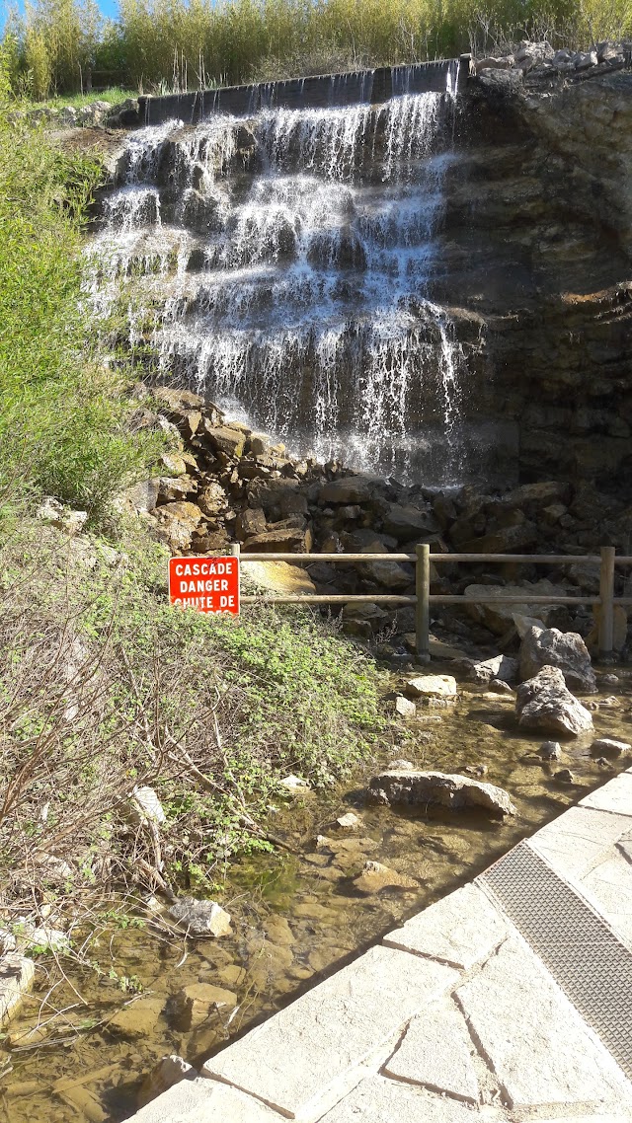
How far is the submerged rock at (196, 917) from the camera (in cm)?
317.8
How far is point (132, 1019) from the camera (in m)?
2.701
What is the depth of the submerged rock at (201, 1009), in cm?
277.1
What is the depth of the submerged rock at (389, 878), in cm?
358.4
